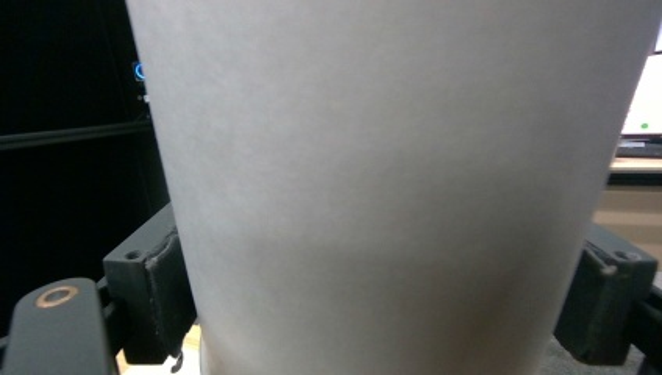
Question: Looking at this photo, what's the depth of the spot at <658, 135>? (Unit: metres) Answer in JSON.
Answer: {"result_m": 1.47}

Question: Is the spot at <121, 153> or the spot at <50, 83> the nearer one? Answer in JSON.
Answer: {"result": "spot at <50, 83>"}

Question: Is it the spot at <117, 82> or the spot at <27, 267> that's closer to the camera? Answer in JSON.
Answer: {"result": "spot at <27, 267>"}

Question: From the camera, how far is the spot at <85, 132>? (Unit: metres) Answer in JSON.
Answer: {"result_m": 1.14}

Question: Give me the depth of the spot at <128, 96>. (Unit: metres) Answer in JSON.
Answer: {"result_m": 1.30}

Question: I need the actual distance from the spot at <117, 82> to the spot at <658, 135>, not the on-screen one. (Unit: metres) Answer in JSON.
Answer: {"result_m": 2.24}

